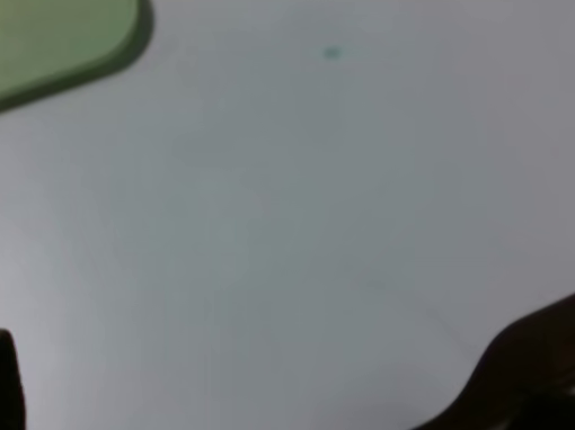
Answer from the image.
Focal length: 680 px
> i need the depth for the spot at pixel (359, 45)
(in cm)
33.7 cm
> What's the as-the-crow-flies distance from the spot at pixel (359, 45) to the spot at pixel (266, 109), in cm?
5.7 cm
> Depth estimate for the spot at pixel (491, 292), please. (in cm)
30.7 cm
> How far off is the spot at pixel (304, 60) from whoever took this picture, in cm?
33.3 cm
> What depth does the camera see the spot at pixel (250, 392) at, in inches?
11.4 in
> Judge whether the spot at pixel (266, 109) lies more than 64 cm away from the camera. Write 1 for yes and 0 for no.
0
